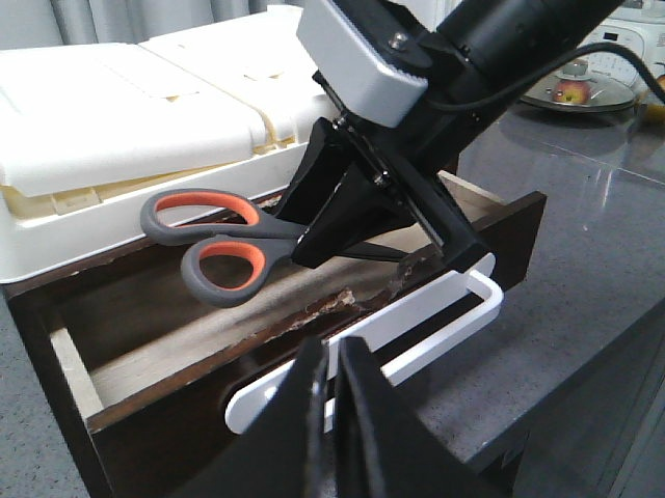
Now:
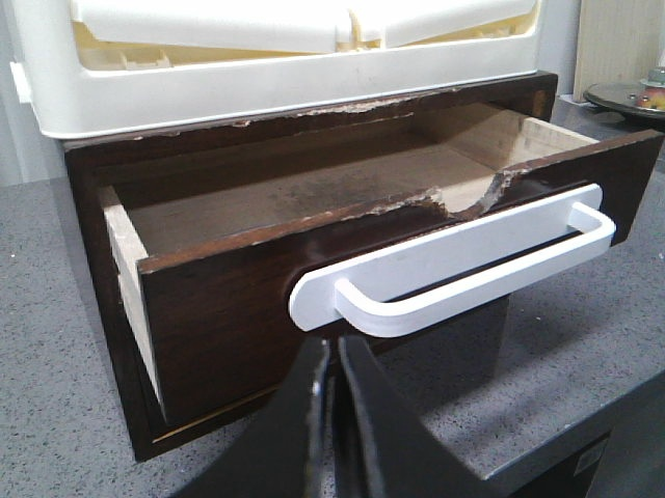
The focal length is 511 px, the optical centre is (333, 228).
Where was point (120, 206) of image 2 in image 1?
[65, 331]
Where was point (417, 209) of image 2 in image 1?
[331, 313]
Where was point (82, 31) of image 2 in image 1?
[12, 193]
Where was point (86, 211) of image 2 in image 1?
[33, 342]
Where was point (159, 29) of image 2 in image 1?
[84, 176]
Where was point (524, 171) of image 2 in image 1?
[422, 259]
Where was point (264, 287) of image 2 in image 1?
[201, 411]
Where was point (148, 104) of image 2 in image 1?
[81, 239]
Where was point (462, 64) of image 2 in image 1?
hidden
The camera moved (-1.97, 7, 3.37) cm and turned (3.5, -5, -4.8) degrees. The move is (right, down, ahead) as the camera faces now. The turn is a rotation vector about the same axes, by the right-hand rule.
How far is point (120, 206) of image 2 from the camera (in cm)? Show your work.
Same point in image 1: (65, 331)
Lens distortion: small
With the camera's turn undone = (65, 331) rotated by (-3.5, 5, 4.8) degrees = (108, 338)
Disparity in y = 338 - 206 = 132 px
Pixels from centre = 338 - 228 = 110 px
Depth = (focal length * move down - pixels from centre * move ahead) / disparity = (511 * 7 - 110 * 3.37) / 132 = (3577 - 370.7) / 132 = 3206.3 / 132 = 24.3 cm
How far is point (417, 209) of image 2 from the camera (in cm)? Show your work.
Same point in image 1: (331, 313)
Lens distortion: small
With the camera's turn undone = (331, 313) rotated by (-3.5, 5, 4.8) degrees = (367, 347)
Disparity in y = 347 - 209 = 138 px
Pixels from centre = 347 - 228 = 119 px
Depth = (focal length * move down - pixels from centre * move ahead) / disparity = (511 * 7 - 119 * 3.37) / 138 = (3577 - 401.03) / 138 = 3175.97 / 138 = 23.0 cm
